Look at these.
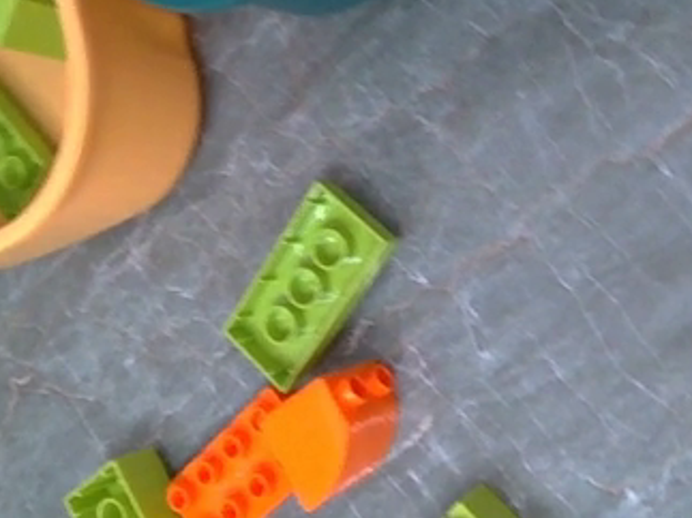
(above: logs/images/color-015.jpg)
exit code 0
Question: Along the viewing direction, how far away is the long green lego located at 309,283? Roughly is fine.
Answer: Approximately 278 millimetres

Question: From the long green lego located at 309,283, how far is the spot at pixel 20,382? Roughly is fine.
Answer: Approximately 157 millimetres

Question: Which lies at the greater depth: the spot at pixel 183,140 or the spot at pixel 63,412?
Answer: The spot at pixel 63,412

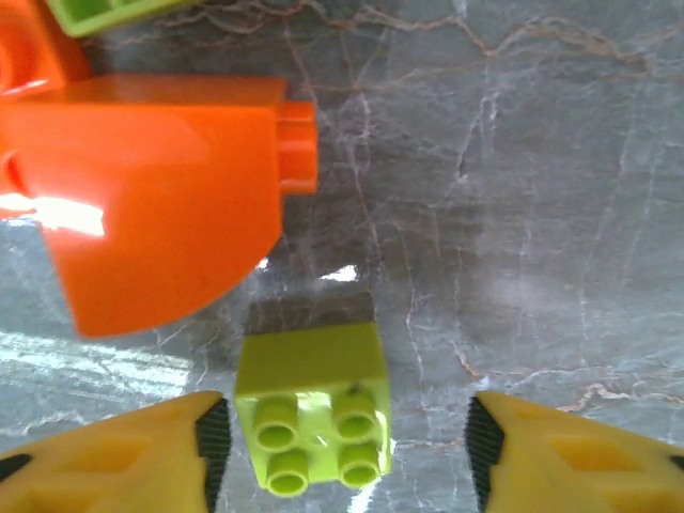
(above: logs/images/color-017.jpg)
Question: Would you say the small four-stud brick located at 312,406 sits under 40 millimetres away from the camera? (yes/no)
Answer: No

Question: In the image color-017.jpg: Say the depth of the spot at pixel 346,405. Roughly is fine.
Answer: Approximately 83 millimetres

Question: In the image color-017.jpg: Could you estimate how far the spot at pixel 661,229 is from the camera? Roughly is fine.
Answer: Approximately 94 millimetres

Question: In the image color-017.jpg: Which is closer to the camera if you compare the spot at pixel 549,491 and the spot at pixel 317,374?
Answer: The spot at pixel 549,491

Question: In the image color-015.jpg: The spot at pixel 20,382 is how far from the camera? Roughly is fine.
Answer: Approximately 368 millimetres

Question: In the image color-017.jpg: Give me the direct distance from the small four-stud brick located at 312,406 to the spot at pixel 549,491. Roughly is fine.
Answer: Approximately 45 millimetres

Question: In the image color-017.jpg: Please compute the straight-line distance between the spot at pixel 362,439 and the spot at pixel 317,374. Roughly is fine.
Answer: Approximately 18 millimetres

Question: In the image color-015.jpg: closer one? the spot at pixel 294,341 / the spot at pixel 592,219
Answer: The spot at pixel 592,219

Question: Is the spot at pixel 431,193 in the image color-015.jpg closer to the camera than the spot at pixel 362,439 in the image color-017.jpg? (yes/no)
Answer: No

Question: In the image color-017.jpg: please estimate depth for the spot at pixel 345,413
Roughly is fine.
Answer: Approximately 82 millimetres

